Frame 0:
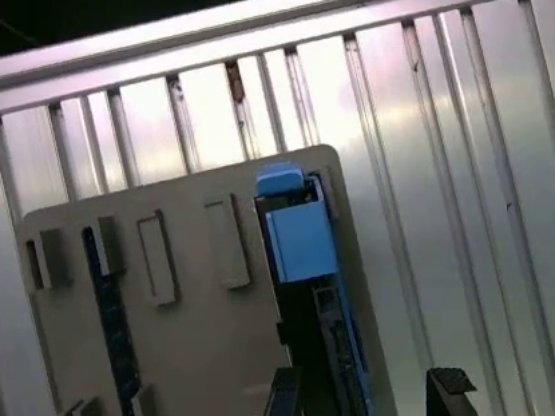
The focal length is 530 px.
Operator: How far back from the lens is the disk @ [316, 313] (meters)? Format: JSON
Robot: {"result_m": 0.194}
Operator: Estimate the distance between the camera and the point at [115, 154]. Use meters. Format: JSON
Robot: {"result_m": 0.359}
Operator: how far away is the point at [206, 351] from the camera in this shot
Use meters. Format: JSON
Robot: {"result_m": 0.349}
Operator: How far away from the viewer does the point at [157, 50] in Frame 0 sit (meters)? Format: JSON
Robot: {"result_m": 0.365}
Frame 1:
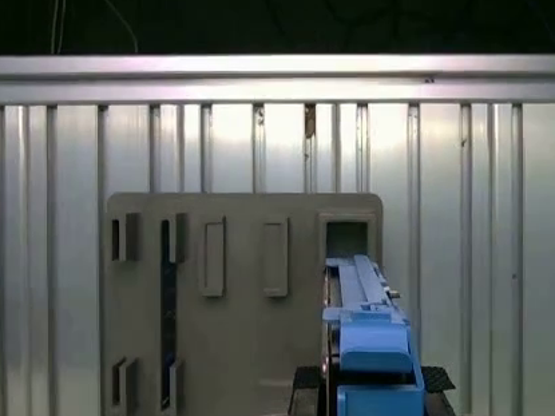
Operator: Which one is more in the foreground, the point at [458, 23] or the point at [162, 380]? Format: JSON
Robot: {"result": "point at [162, 380]"}
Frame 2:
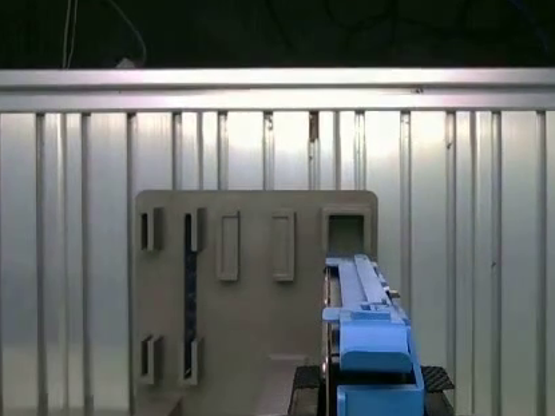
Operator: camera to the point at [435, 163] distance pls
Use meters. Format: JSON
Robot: {"result_m": 0.453}
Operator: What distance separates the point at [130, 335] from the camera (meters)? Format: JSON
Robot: {"result_m": 0.485}
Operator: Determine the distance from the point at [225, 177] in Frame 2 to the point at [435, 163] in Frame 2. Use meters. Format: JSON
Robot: {"result_m": 0.184}
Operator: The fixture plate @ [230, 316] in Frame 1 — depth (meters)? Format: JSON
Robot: {"result_m": 0.409}
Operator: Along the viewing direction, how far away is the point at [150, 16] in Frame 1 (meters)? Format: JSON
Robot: {"result_m": 1.234}
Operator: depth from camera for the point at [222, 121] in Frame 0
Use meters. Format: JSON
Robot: {"result_m": 0.353}
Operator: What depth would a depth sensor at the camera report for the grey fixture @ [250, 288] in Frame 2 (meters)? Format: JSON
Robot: {"result_m": 0.463}
